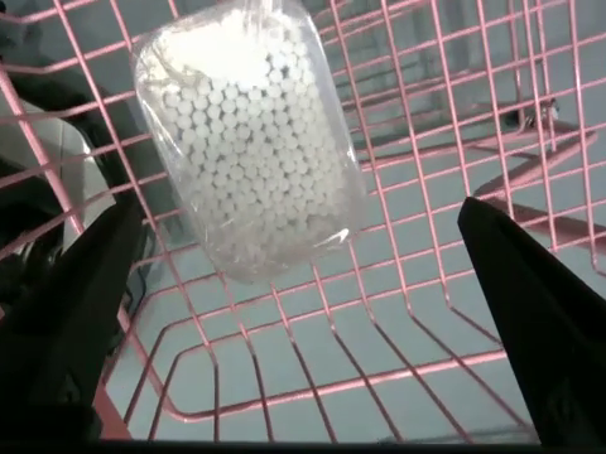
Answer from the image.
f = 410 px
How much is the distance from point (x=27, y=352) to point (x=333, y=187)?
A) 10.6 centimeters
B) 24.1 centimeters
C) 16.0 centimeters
A
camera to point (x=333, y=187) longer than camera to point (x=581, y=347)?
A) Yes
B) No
A
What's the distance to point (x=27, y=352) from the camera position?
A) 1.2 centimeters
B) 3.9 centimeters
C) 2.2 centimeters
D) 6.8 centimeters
D
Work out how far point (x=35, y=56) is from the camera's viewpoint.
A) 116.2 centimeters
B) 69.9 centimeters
B
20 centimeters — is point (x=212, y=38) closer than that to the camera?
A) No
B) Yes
B
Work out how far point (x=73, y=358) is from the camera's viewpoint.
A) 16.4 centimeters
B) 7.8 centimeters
B
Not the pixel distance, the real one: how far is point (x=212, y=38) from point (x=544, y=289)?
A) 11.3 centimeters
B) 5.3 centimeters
A
